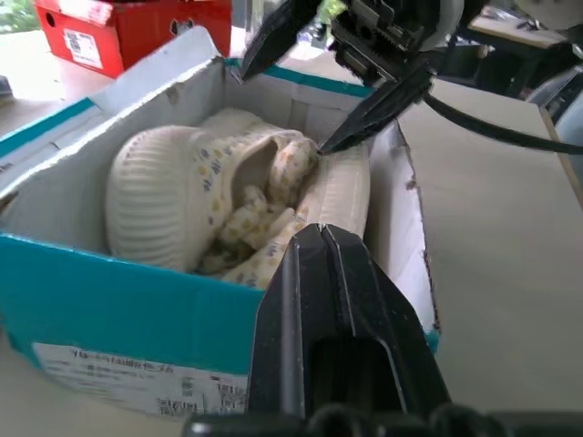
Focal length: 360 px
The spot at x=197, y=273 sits 17.6cm from the camera.
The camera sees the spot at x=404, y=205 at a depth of 16.1cm.
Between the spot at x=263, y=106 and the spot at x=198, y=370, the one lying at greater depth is the spot at x=263, y=106.
